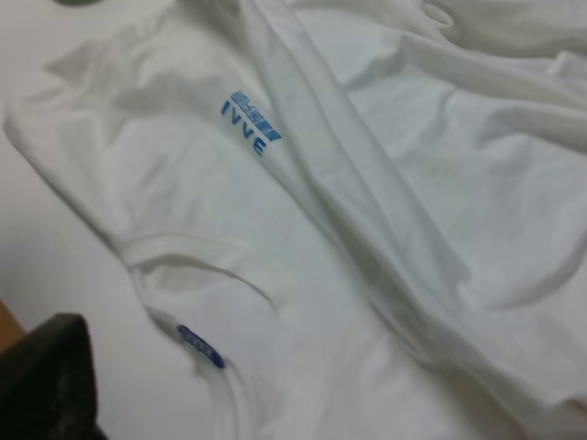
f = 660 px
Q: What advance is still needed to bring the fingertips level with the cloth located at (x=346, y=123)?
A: 283mm.
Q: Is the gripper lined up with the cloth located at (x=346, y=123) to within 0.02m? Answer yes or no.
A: No.
